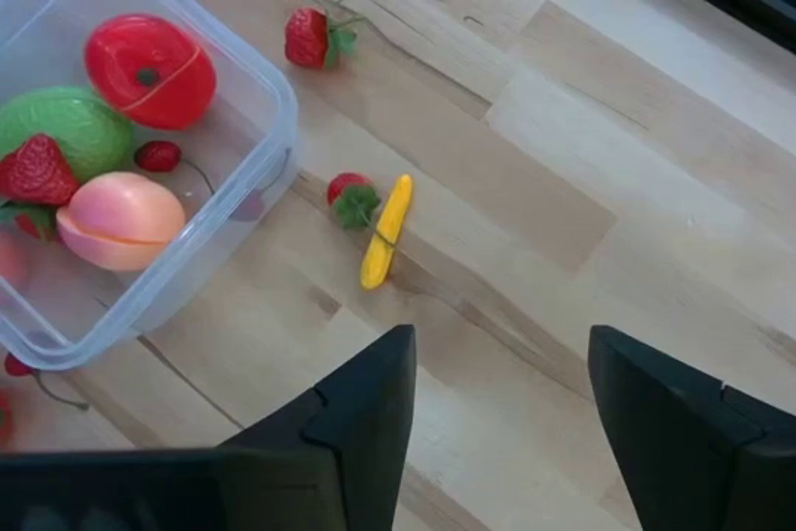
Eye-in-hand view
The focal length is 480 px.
Along the image's horizontal, which way should someone push the tiny strawberry seen at <37, 177> to move it toward the small red toy strawberry seen at <319, 39>, left or right?

right

With a barrier placed midway between the small red toy strawberry seen at <319, 39> and the tiny strawberry seen at <37, 177>, which side of it in the image, left or right, would the arm reach to grab the tiny strawberry seen at <37, 177>?

left

Suppose the gripper picks items starting from the bottom of the frame and working up. Which of the small red toy strawberry seen at <319, 39> or the tiny strawberry seen at <37, 177> does it pick second?

the small red toy strawberry

